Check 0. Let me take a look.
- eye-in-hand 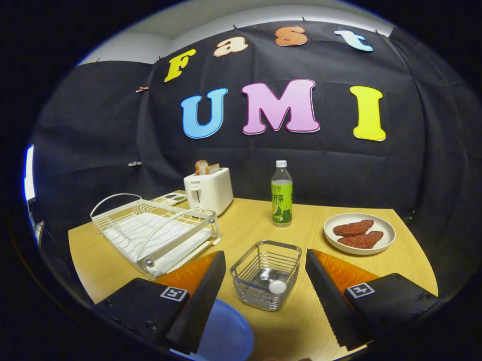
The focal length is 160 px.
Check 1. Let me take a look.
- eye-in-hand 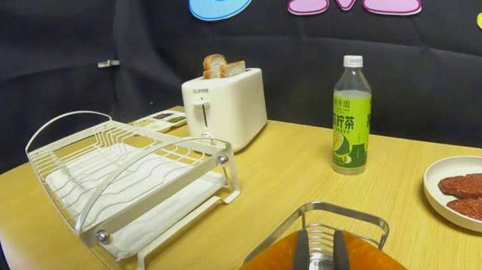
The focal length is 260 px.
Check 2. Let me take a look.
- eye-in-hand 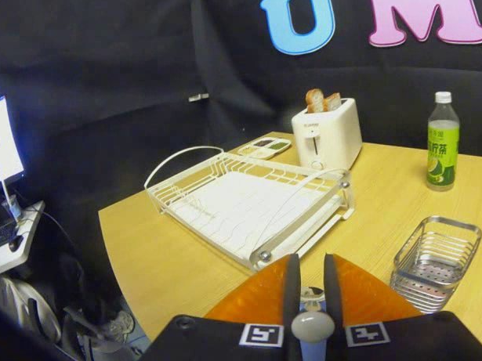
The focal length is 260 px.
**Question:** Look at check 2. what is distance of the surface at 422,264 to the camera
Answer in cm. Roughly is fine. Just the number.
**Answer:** 25

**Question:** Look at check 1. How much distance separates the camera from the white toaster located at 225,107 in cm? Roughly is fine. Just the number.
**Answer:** 47

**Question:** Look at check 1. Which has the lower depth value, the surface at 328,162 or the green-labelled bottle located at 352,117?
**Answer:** green-labelled bottle located at 352,117

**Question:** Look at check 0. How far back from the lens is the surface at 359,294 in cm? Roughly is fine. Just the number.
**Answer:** 5

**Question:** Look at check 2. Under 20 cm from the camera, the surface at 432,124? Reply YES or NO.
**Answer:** NO

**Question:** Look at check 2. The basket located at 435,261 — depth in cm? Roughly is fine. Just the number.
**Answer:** 24

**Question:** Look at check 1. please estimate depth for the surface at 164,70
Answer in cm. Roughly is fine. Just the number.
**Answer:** 96

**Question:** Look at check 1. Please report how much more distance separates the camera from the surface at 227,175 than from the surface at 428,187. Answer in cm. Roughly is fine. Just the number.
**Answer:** 12

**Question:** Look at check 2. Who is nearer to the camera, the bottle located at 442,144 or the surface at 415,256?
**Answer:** surface at 415,256

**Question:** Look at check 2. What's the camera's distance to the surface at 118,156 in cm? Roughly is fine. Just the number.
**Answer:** 103

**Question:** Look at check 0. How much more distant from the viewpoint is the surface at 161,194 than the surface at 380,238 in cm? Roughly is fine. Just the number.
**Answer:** 82

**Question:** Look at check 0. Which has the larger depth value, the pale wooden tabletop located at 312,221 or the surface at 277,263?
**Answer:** pale wooden tabletop located at 312,221

